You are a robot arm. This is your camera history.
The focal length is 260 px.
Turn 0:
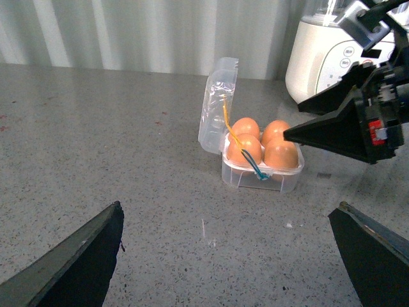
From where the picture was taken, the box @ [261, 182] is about 31.6 cm away.
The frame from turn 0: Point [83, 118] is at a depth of 47.5 cm.
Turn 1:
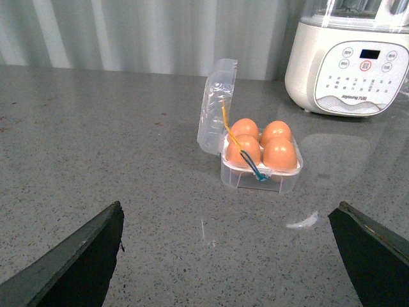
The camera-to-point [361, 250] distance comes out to 8.4 cm.
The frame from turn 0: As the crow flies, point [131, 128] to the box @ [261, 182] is 25.3 cm.
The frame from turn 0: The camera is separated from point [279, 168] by 30.6 cm.
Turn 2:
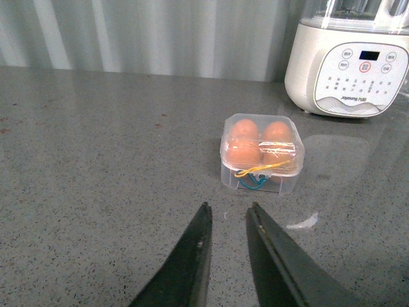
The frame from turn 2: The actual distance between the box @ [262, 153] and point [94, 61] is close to 65.8 cm.
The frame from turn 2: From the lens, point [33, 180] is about 32.1 cm away.
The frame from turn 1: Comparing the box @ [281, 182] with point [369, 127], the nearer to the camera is the box @ [281, 182].
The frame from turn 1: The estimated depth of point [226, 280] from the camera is 22.1 cm.
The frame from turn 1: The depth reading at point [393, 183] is 35.4 cm.
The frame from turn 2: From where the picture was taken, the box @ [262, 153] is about 30.5 cm away.
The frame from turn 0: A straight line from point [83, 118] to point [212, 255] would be 36.9 cm long.
